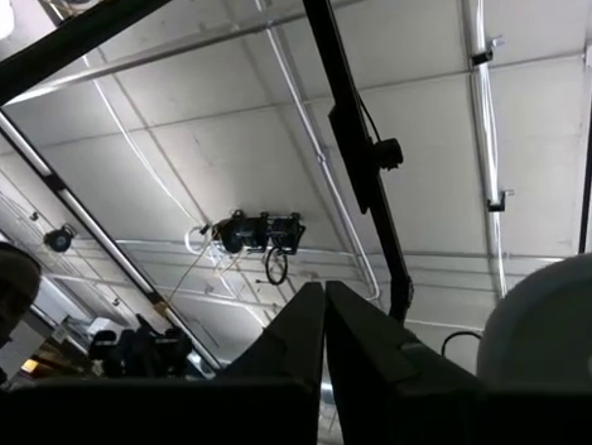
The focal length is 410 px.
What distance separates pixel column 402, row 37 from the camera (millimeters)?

Maybe 1883 mm.

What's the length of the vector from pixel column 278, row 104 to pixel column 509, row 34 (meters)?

roughly 1.228 m

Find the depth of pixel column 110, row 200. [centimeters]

382.8 cm from the camera.

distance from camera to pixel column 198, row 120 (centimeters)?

I'd estimate 275.7 cm.

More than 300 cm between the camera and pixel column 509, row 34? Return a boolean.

False

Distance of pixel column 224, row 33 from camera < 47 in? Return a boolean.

False

